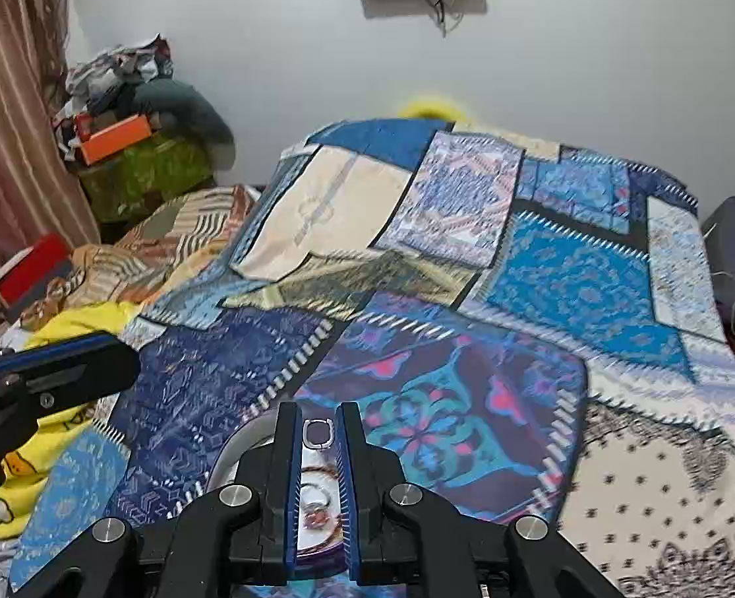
[INFO] 3D distance between pixel <136, 48> and pixel <290, 553> (mm): 1853
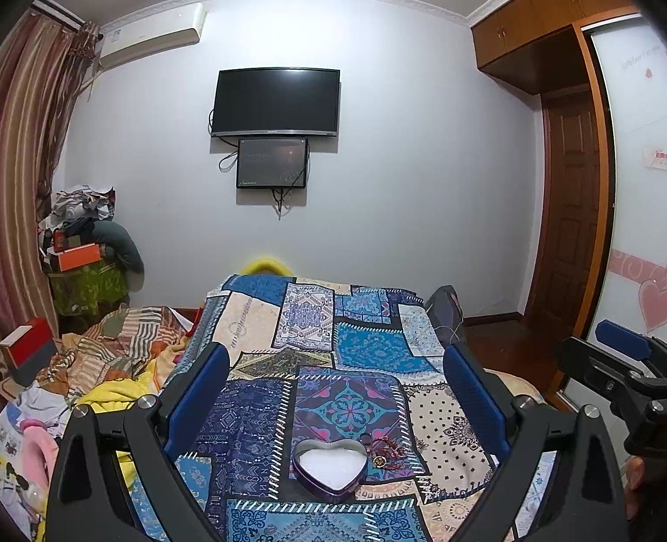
[INFO] 3D distance between pixel <305, 248> and the patchwork cloth at <371, 352> (mm): 999
